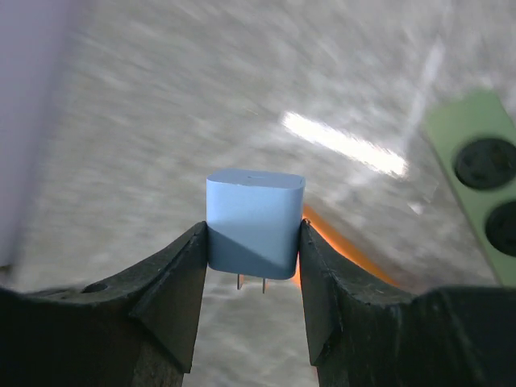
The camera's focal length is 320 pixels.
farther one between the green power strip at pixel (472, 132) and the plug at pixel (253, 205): The green power strip
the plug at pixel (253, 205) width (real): 3.8cm
